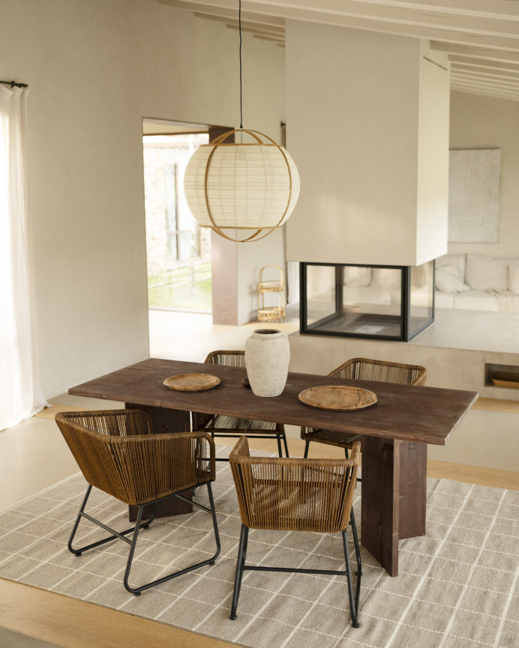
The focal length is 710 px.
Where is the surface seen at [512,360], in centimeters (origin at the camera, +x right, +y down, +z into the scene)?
(190, 28, 531)

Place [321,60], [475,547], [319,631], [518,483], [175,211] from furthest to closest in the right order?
1. [175,211]
2. [321,60]
3. [518,483]
4. [475,547]
5. [319,631]

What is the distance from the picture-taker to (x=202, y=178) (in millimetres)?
2920

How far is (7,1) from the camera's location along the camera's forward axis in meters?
4.98

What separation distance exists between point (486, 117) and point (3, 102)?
5549 millimetres

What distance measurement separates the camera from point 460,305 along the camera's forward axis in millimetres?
7750

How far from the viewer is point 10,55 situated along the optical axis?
5043mm

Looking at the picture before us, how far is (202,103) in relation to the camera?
23.7ft

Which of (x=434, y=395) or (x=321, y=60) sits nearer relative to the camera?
(x=434, y=395)

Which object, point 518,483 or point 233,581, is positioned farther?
point 518,483

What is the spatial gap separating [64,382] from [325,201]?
2.58 m

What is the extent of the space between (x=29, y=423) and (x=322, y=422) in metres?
2.95

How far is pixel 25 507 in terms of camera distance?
3701mm

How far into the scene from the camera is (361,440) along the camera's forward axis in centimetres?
333

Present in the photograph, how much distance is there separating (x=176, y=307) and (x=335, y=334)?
4.37 metres

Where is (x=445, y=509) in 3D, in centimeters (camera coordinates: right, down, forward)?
(95, 94, 359)

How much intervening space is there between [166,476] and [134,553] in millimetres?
534

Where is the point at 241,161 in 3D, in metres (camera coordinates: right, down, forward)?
(-0.07, -0.66, 2.86)

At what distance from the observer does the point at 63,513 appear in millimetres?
3615

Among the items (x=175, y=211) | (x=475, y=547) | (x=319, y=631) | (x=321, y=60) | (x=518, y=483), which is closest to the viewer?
(x=319, y=631)

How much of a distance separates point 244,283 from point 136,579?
19.3ft

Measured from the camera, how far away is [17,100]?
502 centimetres

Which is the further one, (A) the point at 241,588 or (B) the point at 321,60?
(B) the point at 321,60
